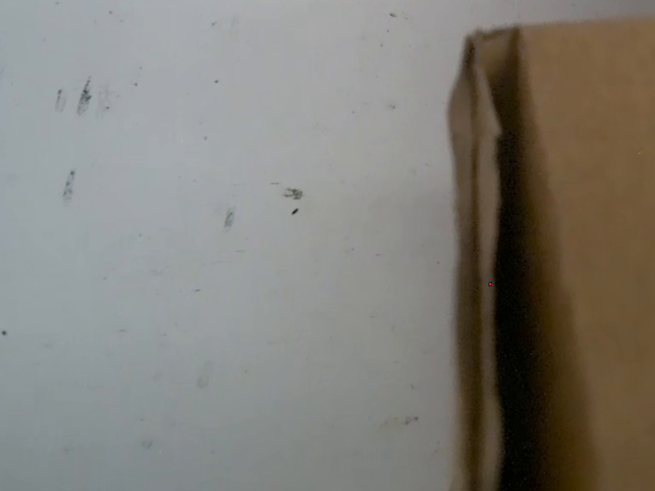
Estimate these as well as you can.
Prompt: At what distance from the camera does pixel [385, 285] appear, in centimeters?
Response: 21.1 centimetres

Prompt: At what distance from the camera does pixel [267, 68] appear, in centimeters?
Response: 25.2 centimetres

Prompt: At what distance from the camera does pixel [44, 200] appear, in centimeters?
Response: 25.5 centimetres

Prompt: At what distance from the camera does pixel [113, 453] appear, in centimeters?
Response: 21.7 centimetres

